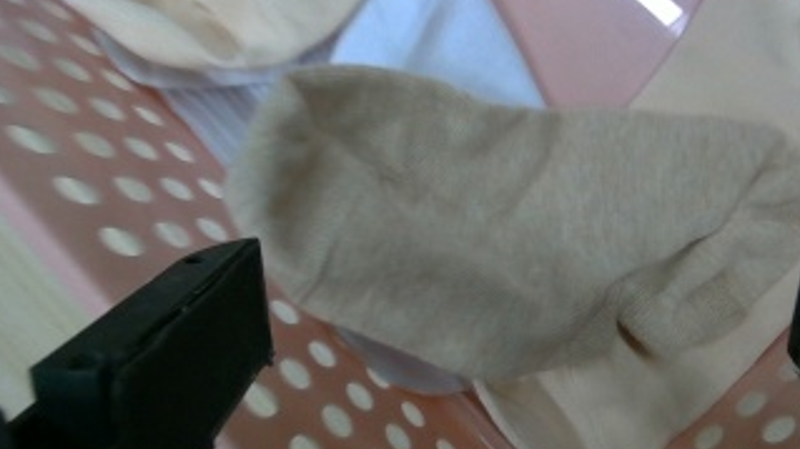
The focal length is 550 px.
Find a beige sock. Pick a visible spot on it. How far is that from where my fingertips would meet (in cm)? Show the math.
Where the fingertips would meet: at (521, 254), depth ~ 11.2 cm
Beige sock: at (477, 229), depth ~ 15.5 cm
Ahead = object depth - fingertip depth = 15.5 - 11.2 = 4.3 cm
Right of the fingertips ~ -0.9 cm
Down from the fingertips ~ -0.5 cm
Distance = sqrt(ahead**2 + right**2 + down**2) = sqrt(4.3**2 + (-0.9)**2 + (-0.5)**2) = 4.4 cm
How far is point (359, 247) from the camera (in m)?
0.130
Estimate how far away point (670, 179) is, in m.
0.157
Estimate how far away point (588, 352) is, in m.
0.160
